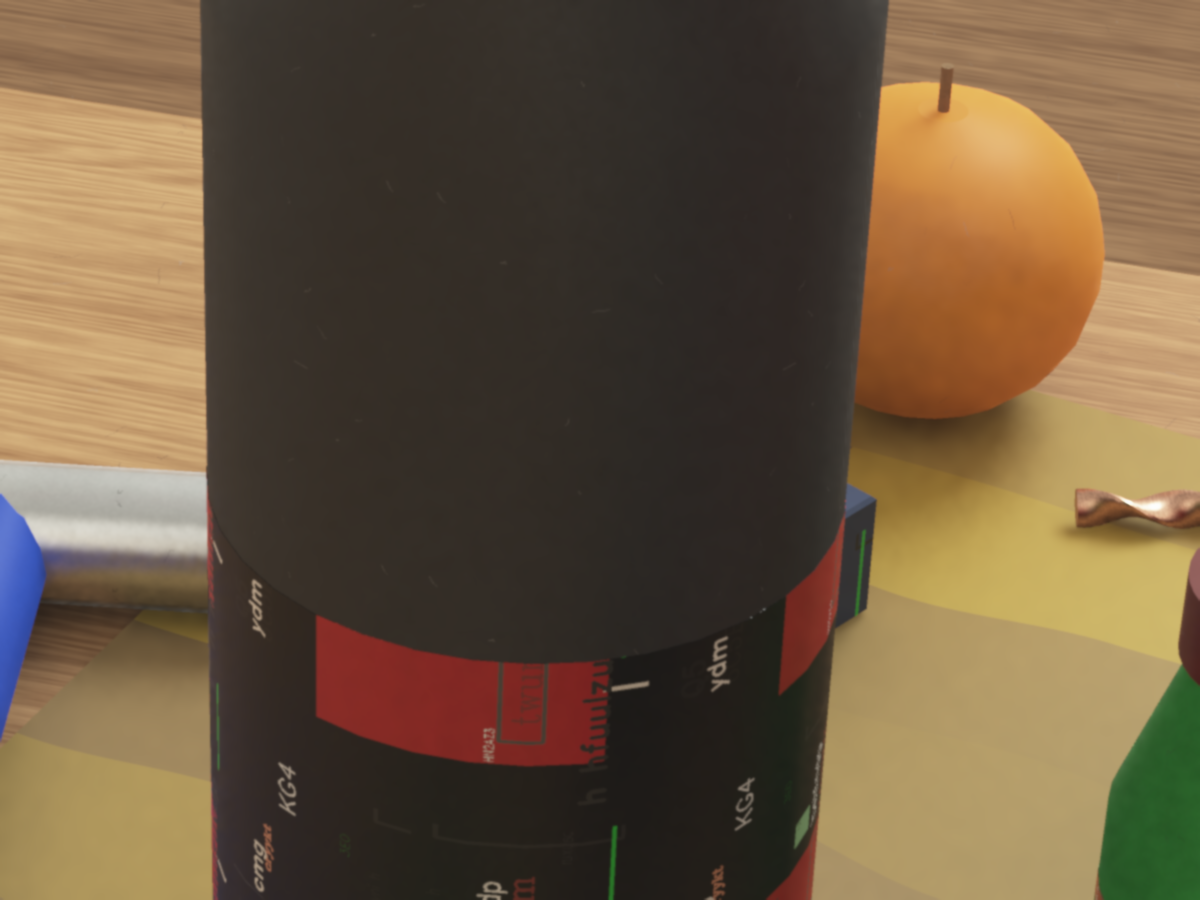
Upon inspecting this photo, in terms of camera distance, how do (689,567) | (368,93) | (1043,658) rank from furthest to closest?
1. (1043,658)
2. (689,567)
3. (368,93)

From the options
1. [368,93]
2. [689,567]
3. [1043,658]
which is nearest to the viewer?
[368,93]

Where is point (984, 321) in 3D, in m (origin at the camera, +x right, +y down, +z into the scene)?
(0.077, -0.026, 0.842)

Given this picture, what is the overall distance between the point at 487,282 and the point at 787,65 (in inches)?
1.77

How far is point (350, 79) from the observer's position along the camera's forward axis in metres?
0.505

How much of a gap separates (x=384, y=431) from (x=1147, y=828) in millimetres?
144

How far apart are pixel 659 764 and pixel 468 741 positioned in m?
0.026

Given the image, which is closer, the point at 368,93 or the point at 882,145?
the point at 368,93

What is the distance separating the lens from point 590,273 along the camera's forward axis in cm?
51.1

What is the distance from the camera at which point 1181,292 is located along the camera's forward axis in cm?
92.8

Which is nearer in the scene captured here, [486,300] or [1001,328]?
[486,300]

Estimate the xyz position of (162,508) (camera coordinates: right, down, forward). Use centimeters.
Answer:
(-8.3, 1.1, 79.8)

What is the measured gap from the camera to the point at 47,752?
774mm

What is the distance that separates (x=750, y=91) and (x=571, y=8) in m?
0.025

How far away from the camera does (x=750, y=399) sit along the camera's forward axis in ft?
1.746

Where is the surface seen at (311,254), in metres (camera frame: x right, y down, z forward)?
(-0.036, -0.024, 0.520)

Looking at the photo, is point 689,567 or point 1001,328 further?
point 1001,328

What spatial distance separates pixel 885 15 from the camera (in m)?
0.531

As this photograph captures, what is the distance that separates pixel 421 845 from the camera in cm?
56.2

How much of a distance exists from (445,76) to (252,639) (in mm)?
99

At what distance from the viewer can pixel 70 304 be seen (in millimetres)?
905

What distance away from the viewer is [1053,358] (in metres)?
0.860

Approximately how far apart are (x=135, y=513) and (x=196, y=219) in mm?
154
